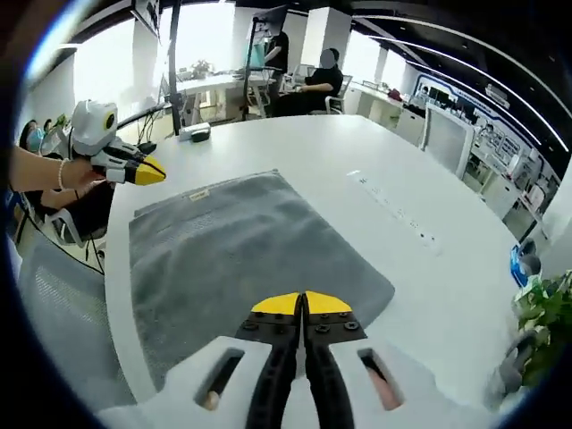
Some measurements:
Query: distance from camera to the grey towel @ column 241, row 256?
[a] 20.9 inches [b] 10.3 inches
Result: b
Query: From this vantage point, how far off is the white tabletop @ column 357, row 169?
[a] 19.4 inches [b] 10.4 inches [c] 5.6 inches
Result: a
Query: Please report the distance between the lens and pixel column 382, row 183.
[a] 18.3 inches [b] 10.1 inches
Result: a
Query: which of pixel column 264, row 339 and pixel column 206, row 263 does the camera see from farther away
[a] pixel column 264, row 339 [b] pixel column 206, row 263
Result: b
